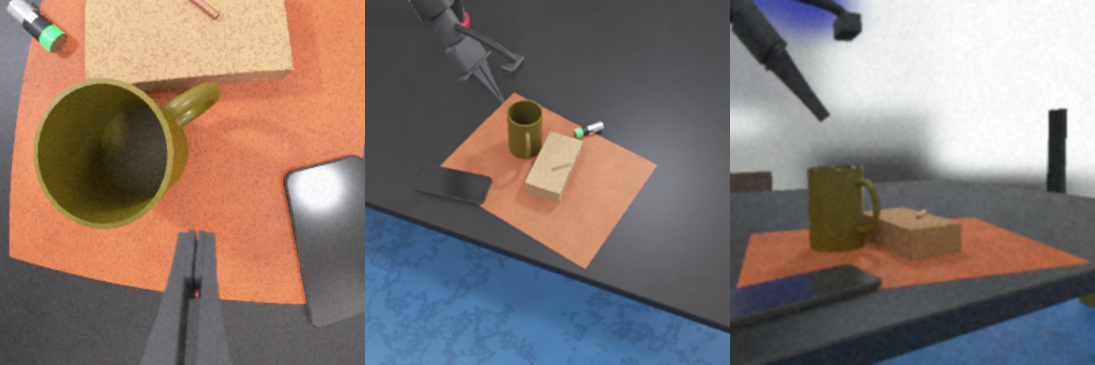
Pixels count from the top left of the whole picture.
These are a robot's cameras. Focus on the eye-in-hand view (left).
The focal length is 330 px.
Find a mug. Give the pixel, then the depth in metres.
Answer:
(113,150), 0.277 metres

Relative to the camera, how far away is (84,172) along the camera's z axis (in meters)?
0.235

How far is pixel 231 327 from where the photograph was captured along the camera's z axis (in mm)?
292

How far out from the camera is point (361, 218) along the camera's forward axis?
0.262 metres

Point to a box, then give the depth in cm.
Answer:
(185, 37), 22.7 cm

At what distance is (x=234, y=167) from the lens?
0.274 metres

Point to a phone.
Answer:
(334, 239)

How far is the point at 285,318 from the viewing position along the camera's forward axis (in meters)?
0.287

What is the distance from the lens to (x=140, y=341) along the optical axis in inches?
11.86

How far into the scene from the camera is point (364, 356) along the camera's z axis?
0.939ft

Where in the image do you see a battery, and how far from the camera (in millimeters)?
[37,25], 254 millimeters

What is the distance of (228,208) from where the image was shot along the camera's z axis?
278mm
